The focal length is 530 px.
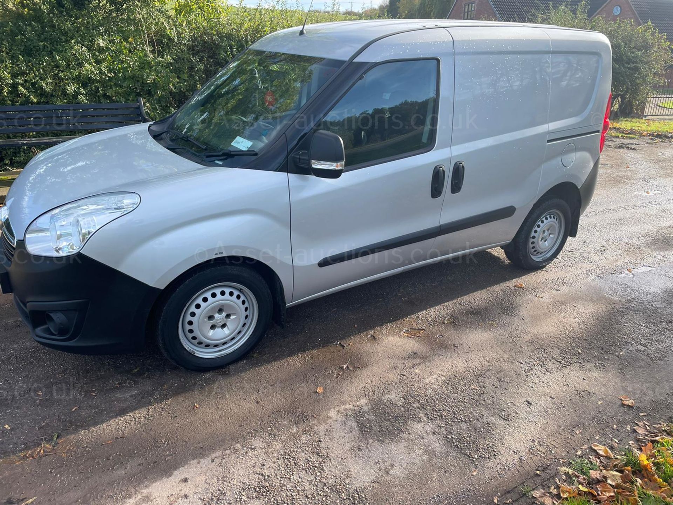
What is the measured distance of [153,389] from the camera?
336cm

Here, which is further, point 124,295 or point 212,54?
point 212,54

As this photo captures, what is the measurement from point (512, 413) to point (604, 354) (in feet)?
3.74

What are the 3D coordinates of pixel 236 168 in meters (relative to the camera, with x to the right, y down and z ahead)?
(-0.63, -0.53, 3.29)

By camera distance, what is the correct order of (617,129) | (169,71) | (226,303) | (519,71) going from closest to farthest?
1. (226,303)
2. (519,71)
3. (169,71)
4. (617,129)

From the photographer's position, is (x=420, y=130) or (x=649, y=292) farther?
(x=649, y=292)

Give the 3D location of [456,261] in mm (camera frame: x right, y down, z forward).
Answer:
(1245, 89, 5449)

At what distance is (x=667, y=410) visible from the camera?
3350mm

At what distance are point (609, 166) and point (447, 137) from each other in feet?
22.6

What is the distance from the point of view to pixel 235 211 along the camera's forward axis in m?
3.21

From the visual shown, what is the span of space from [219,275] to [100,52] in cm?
661

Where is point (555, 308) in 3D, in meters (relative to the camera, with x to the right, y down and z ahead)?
(1.90, 0.49, 4.57)

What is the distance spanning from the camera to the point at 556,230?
514 centimetres

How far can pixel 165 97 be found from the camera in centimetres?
865

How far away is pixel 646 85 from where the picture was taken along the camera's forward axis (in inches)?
668

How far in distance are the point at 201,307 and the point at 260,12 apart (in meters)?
8.30

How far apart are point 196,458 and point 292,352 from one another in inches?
43.8

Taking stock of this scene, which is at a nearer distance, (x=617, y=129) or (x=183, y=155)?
(x=183, y=155)

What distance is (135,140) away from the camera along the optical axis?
13.1 ft

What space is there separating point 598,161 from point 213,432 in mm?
4340

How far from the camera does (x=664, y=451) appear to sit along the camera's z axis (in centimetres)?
288

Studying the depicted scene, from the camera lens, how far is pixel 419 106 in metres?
3.82

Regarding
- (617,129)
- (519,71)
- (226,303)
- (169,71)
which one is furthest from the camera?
(617,129)
